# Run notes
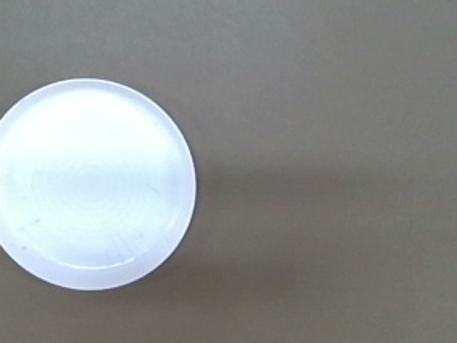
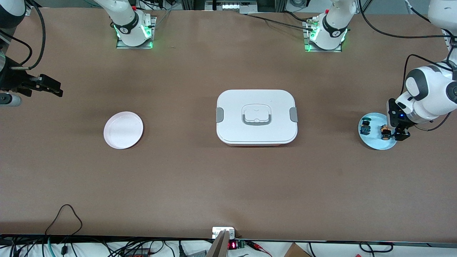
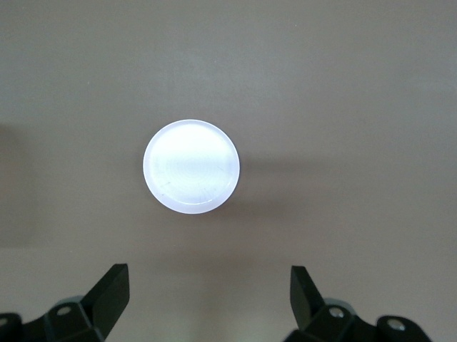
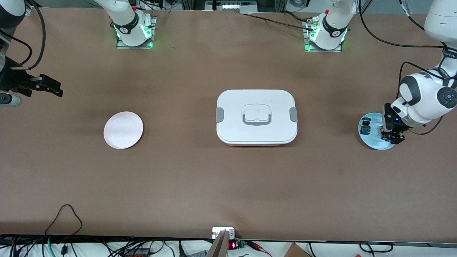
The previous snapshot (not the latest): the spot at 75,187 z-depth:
550 millimetres
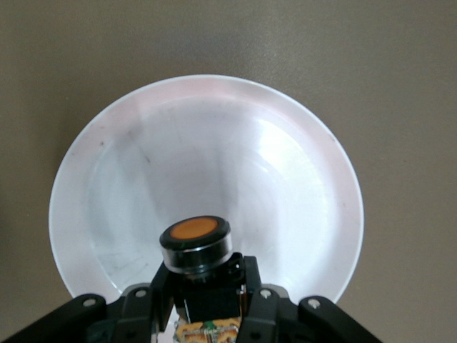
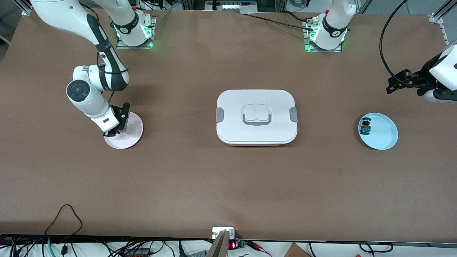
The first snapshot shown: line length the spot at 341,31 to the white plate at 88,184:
252 millimetres
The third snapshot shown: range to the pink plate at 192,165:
540 millimetres
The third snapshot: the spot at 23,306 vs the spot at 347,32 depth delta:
100 millimetres
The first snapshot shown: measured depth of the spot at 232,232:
554 millimetres
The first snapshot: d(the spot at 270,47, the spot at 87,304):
280 millimetres
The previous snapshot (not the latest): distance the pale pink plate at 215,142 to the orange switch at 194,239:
61 millimetres
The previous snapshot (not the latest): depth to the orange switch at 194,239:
125 millimetres
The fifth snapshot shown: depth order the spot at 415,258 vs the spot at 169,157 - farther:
The spot at 415,258
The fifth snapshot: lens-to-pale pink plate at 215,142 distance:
161 millimetres
